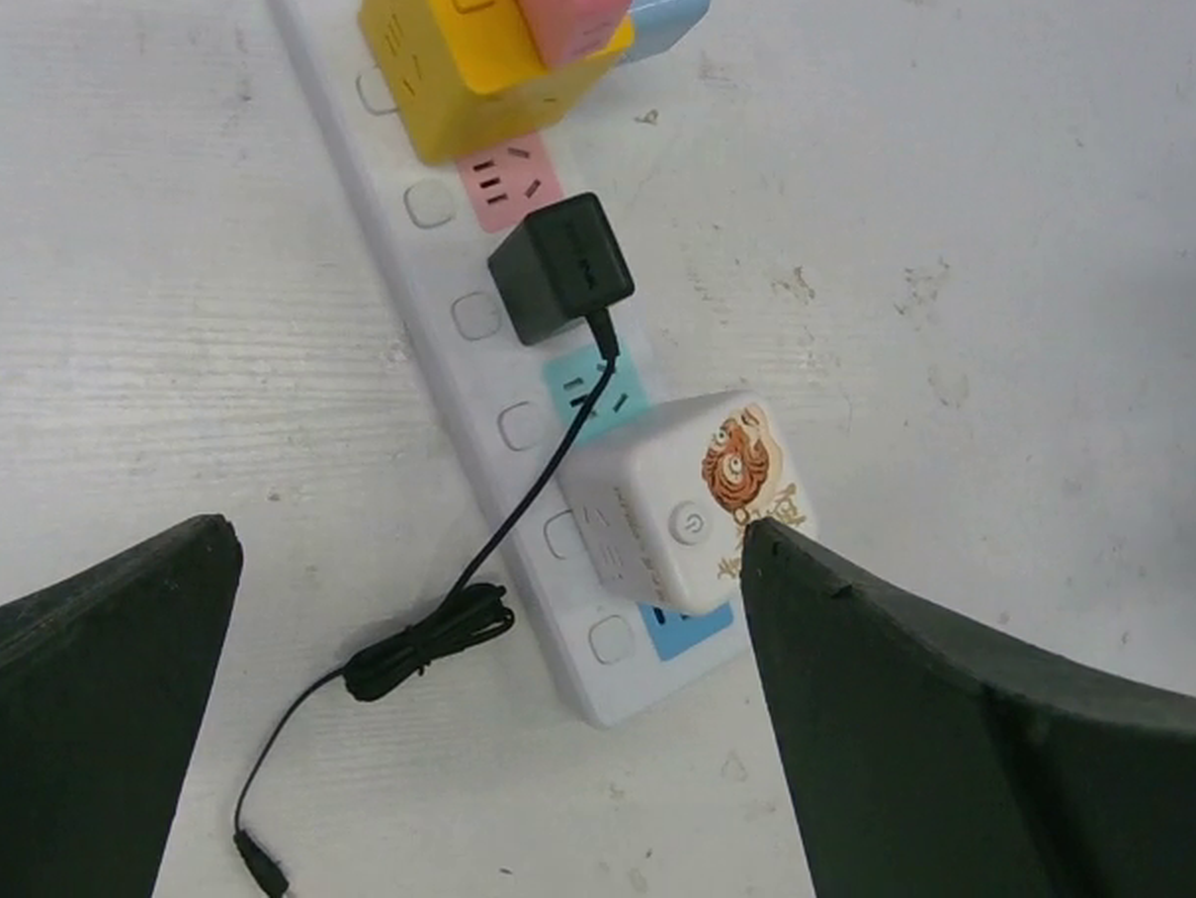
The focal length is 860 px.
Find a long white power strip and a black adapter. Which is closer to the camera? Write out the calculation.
Long white power strip: at (627, 651), depth ≈ 31.1 cm
Black adapter: at (558, 260), depth ≈ 25.9 cm
Compare the depths: 25.9 < 31.1
Closer to the camera: black adapter
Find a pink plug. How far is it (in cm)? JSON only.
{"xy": [574, 26], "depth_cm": 21.9}
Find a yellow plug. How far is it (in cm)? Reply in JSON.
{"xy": [475, 88], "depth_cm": 24.2}
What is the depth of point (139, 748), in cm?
11.1
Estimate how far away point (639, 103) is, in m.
0.357
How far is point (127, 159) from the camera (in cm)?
29.8
